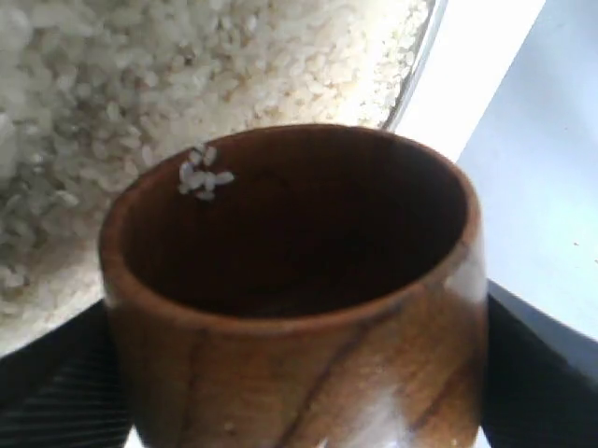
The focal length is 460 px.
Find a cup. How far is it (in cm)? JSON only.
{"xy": [300, 310], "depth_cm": 12.6}
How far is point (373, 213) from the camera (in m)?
0.117
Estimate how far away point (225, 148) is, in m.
0.108
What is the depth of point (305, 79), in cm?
12.9
